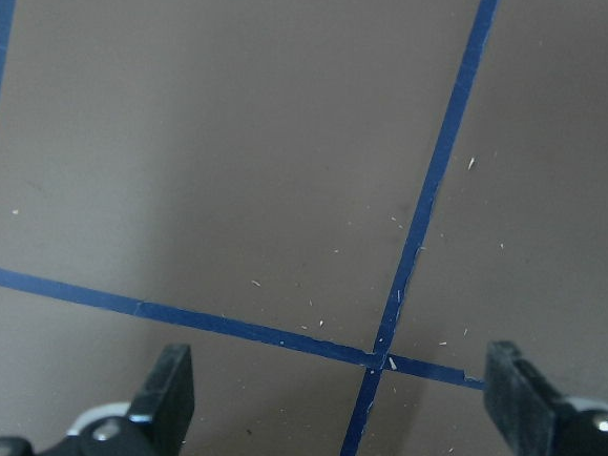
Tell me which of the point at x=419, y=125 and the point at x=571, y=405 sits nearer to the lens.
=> the point at x=571, y=405
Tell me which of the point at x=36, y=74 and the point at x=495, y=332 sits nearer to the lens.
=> the point at x=36, y=74
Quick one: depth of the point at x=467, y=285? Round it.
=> 0.28 m
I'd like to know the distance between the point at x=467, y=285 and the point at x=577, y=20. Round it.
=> 0.15 m
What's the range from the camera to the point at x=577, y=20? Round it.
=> 0.26 m
